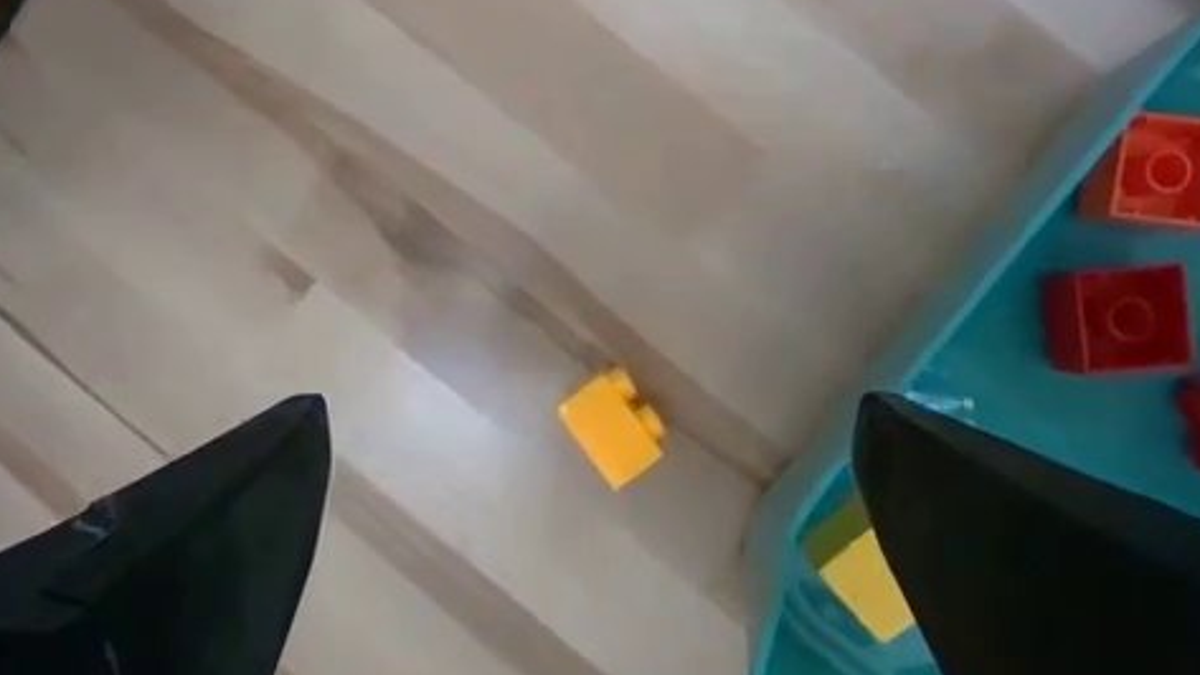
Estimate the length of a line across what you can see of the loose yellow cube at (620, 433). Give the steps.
Real size ≈ 3.3 cm
Edge pixels: (584, 384), (647, 470)
Size in pixels = √((647 − 584)² + (470 − 384)²) = 107 px
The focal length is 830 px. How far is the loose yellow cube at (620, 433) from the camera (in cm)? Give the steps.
Depth = focal length × real size / size in pixels = 830 × 3.3 / 107 = 25.6 cm
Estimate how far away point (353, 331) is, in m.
0.295
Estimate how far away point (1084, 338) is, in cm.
24.8
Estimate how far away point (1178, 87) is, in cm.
26.2
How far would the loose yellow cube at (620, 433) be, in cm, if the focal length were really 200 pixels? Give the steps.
Depth = focal length × real size / size in pixels = 200 × 3.3 / 107 = 6.2 cm
